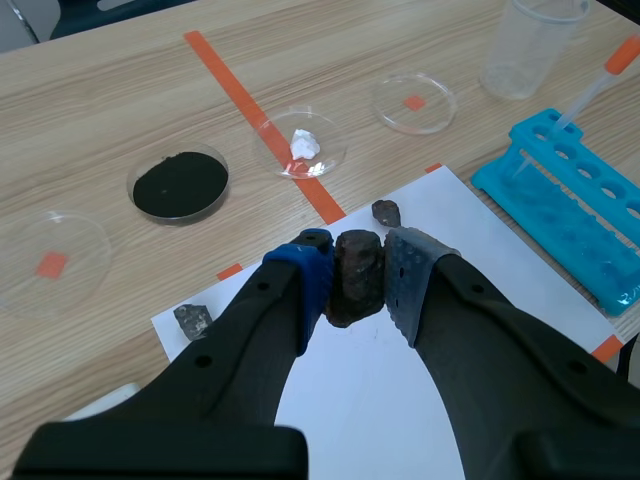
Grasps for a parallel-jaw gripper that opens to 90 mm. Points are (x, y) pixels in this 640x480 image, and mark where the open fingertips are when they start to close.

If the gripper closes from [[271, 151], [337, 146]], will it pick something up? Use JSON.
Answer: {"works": true}

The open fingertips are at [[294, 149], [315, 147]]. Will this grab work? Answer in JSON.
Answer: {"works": false, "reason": "too_narrow"}

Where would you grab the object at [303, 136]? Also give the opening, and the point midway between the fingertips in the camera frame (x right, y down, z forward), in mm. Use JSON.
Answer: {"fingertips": [[280, 147], [330, 149]], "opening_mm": 47, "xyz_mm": [-17, -94, 374]}

